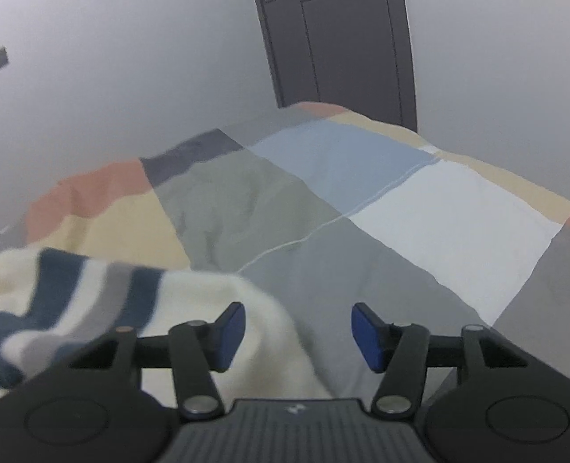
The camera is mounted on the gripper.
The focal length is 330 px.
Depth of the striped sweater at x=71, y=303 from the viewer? 9 in
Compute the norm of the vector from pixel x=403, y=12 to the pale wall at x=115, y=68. 45 in
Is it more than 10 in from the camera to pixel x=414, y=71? yes
